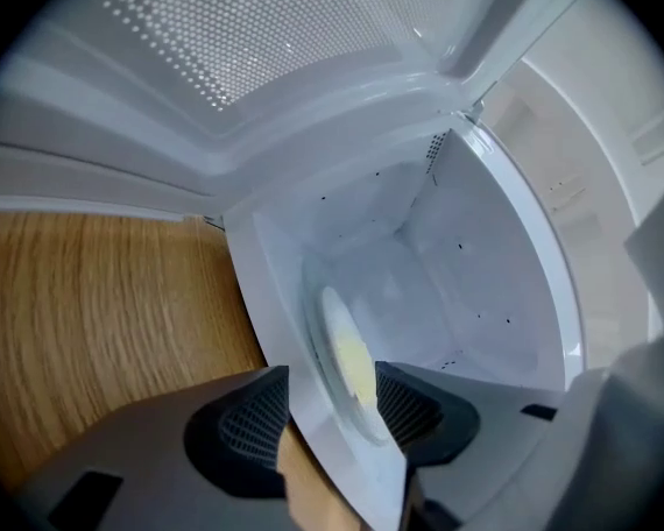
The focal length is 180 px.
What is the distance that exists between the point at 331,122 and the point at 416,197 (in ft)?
0.593

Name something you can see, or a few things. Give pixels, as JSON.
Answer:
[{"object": "plate", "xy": [347, 354]}]

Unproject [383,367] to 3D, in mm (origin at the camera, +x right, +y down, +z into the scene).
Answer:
(27, 53, 82)

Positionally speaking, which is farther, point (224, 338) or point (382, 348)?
point (382, 348)

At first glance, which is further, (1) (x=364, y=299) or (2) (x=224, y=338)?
(1) (x=364, y=299)

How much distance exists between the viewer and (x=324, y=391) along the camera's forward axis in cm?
9.6

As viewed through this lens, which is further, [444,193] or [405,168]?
[444,193]

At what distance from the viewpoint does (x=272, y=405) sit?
0.067 metres

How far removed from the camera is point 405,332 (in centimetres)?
31.4

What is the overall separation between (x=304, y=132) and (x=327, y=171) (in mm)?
37

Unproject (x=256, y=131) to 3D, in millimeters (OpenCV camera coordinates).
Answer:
(-35, -63, 69)

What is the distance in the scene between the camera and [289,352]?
10.3 cm

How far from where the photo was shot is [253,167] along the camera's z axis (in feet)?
0.285

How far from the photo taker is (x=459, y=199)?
0.150 meters

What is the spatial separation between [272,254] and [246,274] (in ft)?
0.075

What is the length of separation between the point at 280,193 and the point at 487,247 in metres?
0.195

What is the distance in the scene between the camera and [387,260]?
0.337m

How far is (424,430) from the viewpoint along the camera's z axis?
1.80 inches
